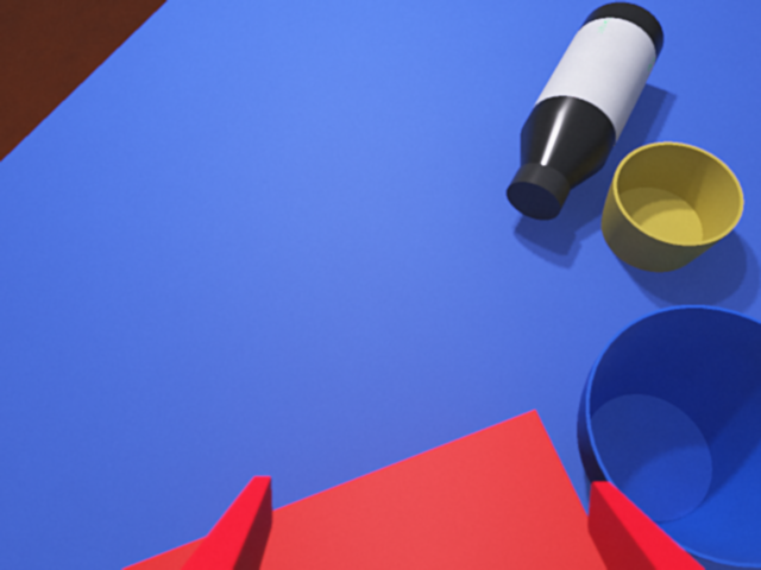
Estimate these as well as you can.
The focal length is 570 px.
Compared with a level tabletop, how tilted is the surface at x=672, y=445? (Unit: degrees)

0°

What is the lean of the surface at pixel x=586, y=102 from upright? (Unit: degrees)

83°

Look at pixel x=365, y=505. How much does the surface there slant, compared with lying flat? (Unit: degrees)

0°

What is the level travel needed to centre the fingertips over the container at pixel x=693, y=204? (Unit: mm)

199 mm

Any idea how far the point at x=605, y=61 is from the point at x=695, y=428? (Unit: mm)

192 mm

